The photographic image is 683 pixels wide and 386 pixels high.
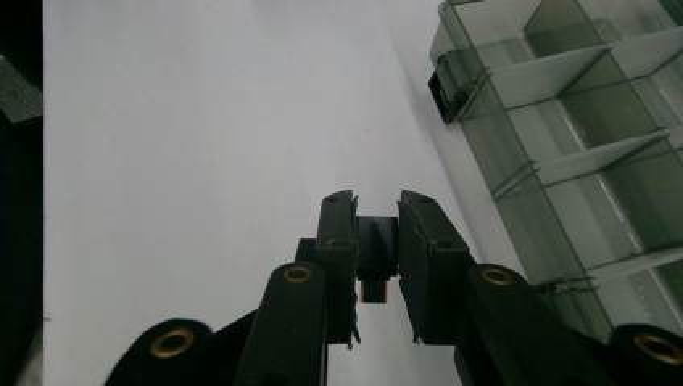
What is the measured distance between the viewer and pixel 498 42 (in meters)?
0.21

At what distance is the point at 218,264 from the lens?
170 mm

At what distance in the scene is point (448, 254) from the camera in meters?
0.07

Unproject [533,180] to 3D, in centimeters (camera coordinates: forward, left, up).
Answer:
(14.2, -7.9, 0.5)

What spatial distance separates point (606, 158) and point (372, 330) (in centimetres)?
13.6

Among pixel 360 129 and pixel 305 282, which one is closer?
pixel 305 282

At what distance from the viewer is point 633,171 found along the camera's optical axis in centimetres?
16.7

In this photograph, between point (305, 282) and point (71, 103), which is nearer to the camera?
point (305, 282)

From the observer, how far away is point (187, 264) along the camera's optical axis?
0.556ft

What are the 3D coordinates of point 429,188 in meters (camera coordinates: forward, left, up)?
(0.183, -0.046, 0.002)

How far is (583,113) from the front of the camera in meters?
0.19

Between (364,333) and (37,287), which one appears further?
(37,287)

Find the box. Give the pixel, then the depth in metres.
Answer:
(564, 161), 0.146 metres

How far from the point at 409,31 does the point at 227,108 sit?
122 millimetres

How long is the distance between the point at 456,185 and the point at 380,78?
77 millimetres

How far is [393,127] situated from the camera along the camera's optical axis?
19.5 cm

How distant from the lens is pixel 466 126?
0.610ft

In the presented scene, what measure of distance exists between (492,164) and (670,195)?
7.5cm
